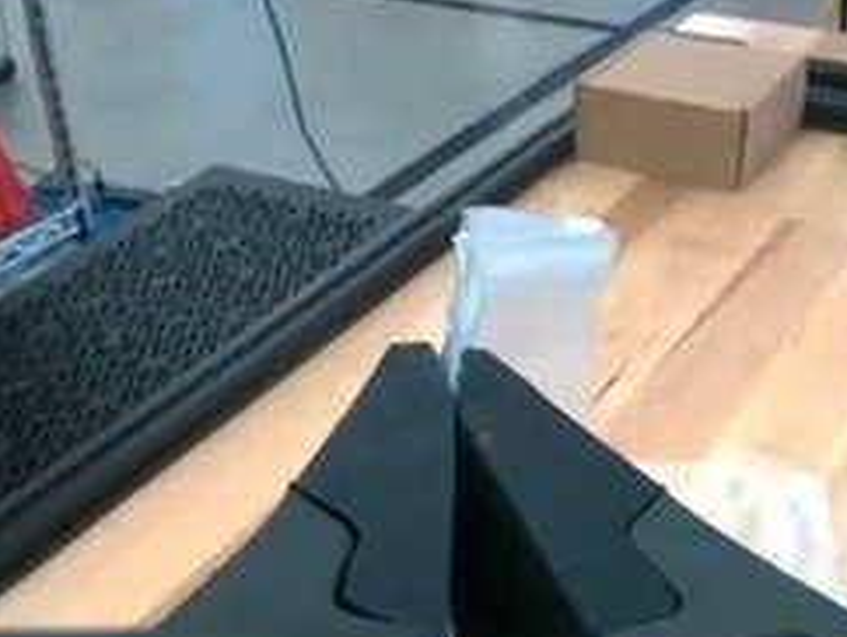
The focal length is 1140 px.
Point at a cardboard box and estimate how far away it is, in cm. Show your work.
Location: (691, 106)
Opposite edges: (578, 94), (799, 125)
Size in pixels = √((799 - 578)² + (125 - 94)²) = 223 px
True size ≈ 13.8 cm
Distance = focal length × true size / size in pixels = 1140 × 13.8 / 223 = 70.5 cm
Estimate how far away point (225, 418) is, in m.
0.51
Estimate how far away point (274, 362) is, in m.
0.53
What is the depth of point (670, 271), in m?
0.58
